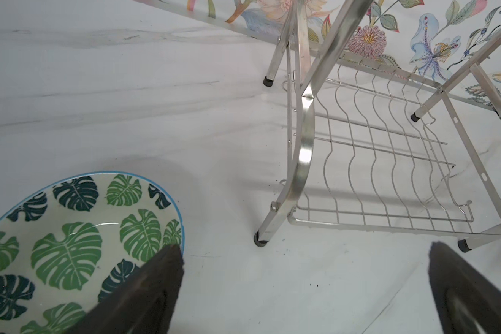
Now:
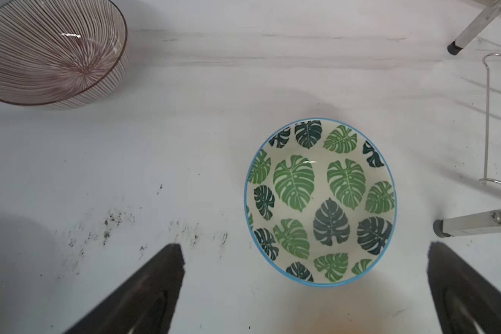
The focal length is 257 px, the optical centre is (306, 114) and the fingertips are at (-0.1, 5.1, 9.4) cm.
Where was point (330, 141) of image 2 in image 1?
[112, 195]
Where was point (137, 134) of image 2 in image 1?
out of view
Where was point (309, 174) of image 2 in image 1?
[95, 240]
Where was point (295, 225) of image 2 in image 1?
[69, 309]
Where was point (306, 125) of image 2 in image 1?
[70, 184]
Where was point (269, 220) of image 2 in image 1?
[16, 318]
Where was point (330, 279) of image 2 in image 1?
out of view
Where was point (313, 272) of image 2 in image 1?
out of view
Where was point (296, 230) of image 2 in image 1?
[70, 316]
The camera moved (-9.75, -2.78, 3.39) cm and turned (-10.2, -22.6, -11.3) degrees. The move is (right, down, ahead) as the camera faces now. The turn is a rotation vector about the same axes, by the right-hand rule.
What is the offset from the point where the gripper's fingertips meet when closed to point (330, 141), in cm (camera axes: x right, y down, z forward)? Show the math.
Same point in image 1: (112, 195)
Lens distortion: small
Corrected for the turn = (112, 195) rotated by (10.2, 22.6, 11.3) degrees = (237, 114)
Parallax in x = 237 − 330 = -93 px
Pixels from centre = 237 − 306 = -69 px
Depth = (focal length × move right − pixels from centre × move ahead) / parallax = (257 × (-9.75) − (-69) × 3.39) / (-93) = (-2505.75 − (-233.91)) / (-93) = -2271.84 / (-93) = 24.4 cm
Right of the camera ≈ 2.3 cm
Down from the camera ≈ 2.4 cm
From the fingertips = (right, down, depth) − fingertips = (2.3, 2.4, 24.4) − (-0.1, 5.1, 9.4) = (2.4, -2.7, 15.0) cm
Between the fingers? no
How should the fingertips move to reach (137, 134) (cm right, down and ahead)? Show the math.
Same point in image 1: out of view, so can't triangulate
Depth ≈ 25.6 cm
Right of the camera = (x − centre x) × depth / focal length = (137 − 306) × 25.6 / 257 = -16.8 cm
Down from the camera = (y − centre y) × depth / focal length = (134 − 114) × 25.6 / 257 = 2.0 cm
From the fingertips = (right, down, depth) − fingertips = (-16.8, 2.0, 25.6) − (-0.1, 5.1, 9.4) = (-16.7, -3.1, 16.2) cm
Between the fingers? no
